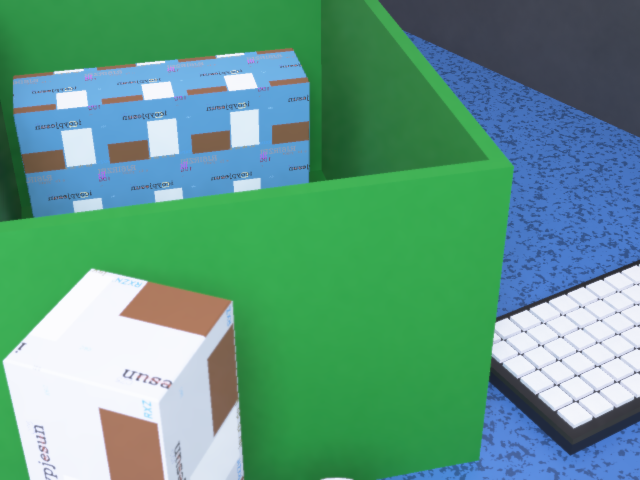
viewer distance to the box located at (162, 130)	77.2 centimeters.
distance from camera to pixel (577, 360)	71.7 centimeters.
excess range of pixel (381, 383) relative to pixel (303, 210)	8.0 centimeters.
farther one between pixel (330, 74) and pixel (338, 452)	Pixel (330, 74).
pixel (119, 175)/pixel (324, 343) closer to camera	Pixel (324, 343).
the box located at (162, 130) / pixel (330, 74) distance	18.0 centimeters.
